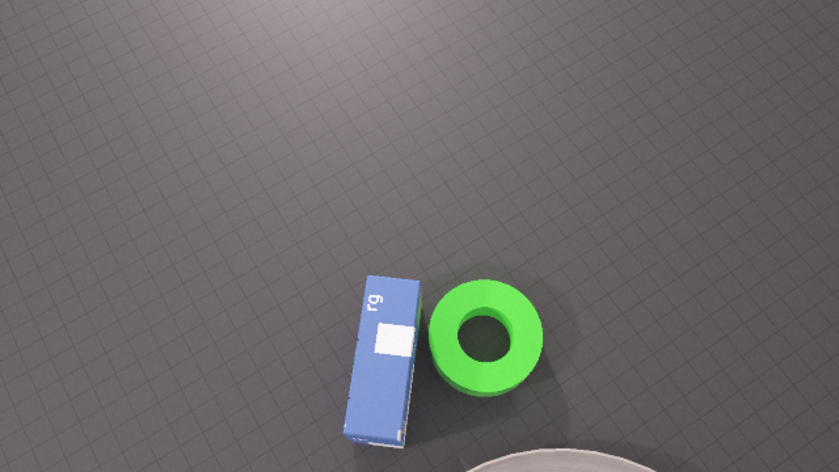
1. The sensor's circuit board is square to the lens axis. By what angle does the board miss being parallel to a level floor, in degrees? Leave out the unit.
21
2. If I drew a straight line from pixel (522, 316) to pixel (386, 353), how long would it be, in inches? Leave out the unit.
3.4
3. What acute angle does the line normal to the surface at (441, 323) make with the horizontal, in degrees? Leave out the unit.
90
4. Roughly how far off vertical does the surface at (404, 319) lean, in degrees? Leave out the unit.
90
